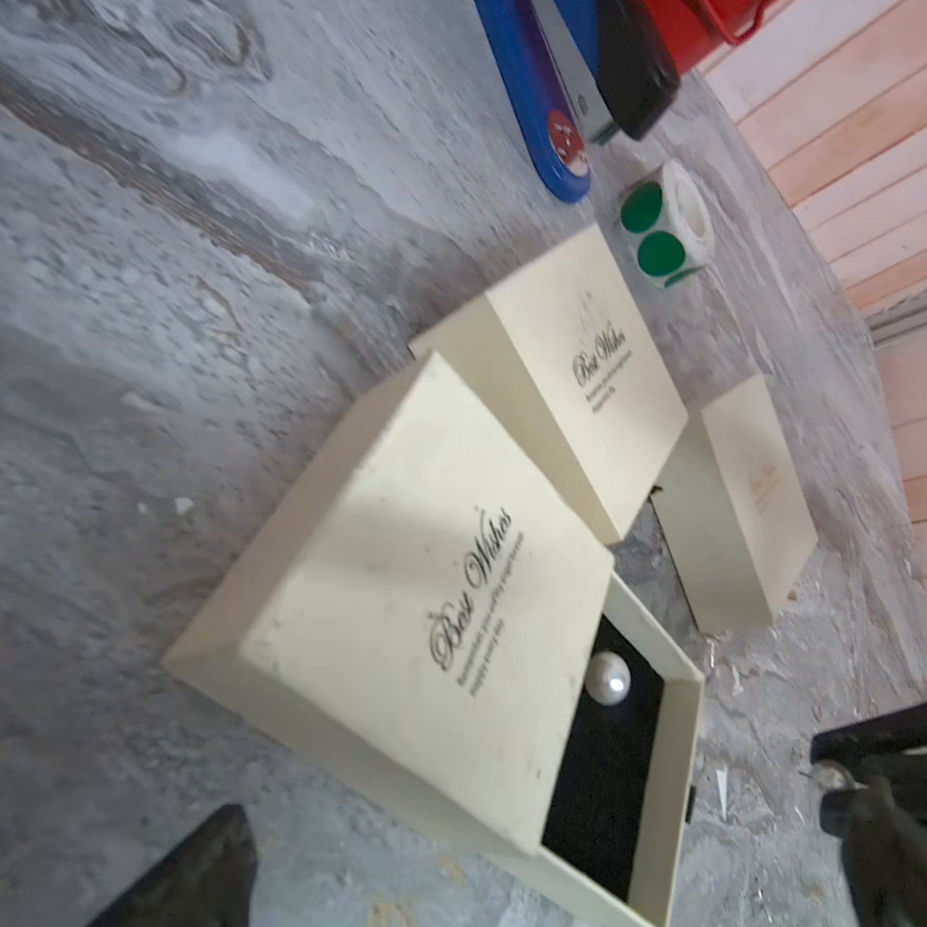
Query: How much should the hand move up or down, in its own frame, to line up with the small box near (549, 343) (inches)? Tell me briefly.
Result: Move the gripper 1.6 in up.
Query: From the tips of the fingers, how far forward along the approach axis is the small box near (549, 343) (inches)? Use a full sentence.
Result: In the gripper's forward direction, the gap from the tips to the small box near (549, 343) measures 4.5 in.
